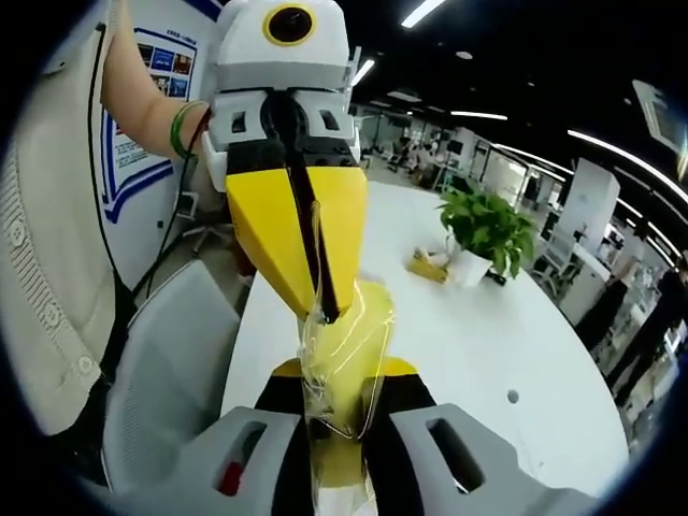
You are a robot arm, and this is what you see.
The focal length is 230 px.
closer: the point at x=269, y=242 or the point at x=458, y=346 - the point at x=269, y=242
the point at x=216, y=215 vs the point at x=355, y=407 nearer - the point at x=355, y=407
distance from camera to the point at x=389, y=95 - 484.9 cm
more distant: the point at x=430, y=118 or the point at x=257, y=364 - the point at x=430, y=118
